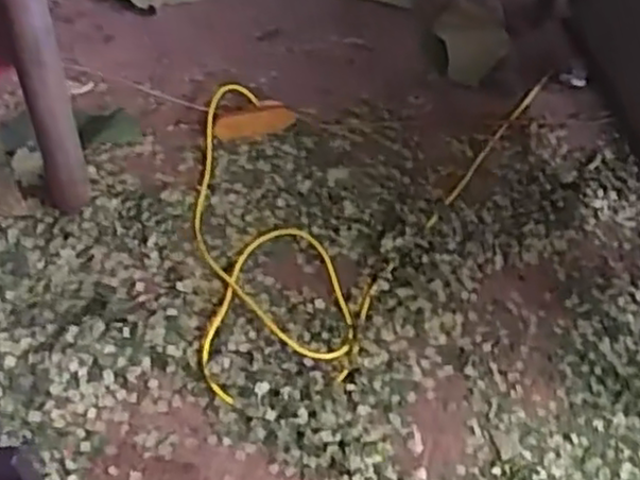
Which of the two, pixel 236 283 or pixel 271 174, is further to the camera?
pixel 271 174

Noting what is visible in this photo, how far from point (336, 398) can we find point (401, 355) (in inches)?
6.39

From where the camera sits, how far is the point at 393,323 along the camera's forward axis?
5.030 feet

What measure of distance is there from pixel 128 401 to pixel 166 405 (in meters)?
0.068

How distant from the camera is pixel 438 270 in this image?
5.266 ft

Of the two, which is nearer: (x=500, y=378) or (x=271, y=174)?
(x=500, y=378)

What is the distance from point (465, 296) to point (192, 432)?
1.998 feet

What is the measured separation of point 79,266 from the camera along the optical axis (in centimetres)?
158.1

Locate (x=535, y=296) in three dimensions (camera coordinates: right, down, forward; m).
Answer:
(0.454, 0.120, 1.604)

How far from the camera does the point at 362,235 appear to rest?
1.653 meters

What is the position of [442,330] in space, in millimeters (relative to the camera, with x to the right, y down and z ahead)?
(246, 183, 1538)

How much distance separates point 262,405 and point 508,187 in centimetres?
77.4

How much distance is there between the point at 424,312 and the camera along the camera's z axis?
1.548 m

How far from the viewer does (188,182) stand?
1731 mm

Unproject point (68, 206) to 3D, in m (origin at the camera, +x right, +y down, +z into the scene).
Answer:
(-0.537, -0.071, 1.645)

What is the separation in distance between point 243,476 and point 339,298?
0.403 metres

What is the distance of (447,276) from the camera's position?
1597 mm

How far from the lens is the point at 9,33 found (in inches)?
52.71

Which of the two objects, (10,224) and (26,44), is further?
(10,224)

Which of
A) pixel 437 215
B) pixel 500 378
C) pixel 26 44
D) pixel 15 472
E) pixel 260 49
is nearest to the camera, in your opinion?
pixel 15 472

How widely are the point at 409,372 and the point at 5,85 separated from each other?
3.870 feet

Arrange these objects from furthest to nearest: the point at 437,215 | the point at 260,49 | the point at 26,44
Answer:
the point at 260,49 → the point at 437,215 → the point at 26,44

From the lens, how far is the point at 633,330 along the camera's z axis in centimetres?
156.7
